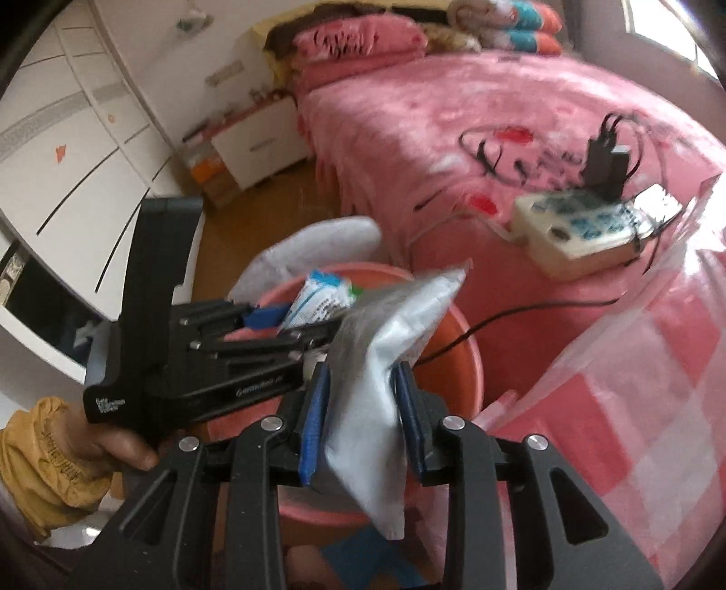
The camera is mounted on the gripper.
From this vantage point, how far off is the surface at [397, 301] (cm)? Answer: Approximately 12.0 cm.
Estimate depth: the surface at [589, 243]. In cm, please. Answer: About 18.4 cm from the camera.
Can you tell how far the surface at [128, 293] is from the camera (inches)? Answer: Maybe 3.3 in.
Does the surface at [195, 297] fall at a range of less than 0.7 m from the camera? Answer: No.
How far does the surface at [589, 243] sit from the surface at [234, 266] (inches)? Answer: Roughly 50.0 in.
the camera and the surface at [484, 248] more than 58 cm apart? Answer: No.
